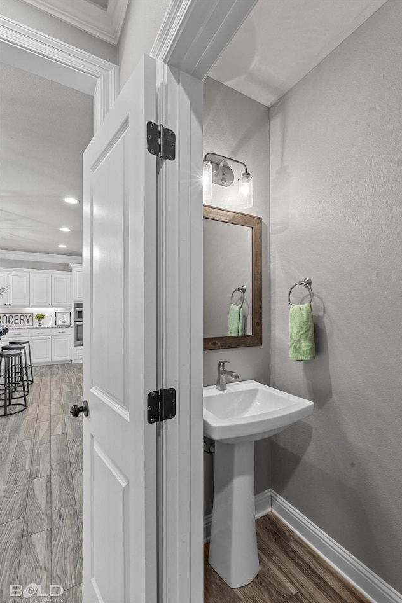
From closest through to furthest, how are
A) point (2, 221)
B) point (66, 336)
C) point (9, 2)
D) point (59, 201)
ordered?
point (9, 2) < point (59, 201) < point (2, 221) < point (66, 336)

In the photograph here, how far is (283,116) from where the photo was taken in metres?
1.94

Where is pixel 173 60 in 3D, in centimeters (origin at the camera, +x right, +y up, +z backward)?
(-8, 70, -91)

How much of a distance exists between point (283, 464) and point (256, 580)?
60 centimetres

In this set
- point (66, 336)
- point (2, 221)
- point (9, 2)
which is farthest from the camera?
point (66, 336)

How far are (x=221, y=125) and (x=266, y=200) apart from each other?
0.52 metres

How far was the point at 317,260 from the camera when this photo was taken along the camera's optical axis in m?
1.72

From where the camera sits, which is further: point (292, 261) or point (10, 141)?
point (10, 141)

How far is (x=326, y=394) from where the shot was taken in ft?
5.47

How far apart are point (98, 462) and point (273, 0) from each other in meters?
2.08

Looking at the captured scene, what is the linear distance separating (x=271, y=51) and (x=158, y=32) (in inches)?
39.5

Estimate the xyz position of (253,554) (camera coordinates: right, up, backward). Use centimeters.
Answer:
(25, -121, -149)

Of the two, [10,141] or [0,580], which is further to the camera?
[10,141]

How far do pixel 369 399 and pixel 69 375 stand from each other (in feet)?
20.1

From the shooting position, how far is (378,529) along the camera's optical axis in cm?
139

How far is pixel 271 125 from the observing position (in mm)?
2028

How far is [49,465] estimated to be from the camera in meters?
2.73

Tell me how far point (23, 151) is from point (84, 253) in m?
2.15

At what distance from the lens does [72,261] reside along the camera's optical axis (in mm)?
8128

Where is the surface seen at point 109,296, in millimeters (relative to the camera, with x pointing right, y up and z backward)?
(-324, 19, -1108)

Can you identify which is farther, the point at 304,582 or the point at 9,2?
the point at 304,582

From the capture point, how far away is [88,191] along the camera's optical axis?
4.48 ft

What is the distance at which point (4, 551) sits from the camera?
1.74m
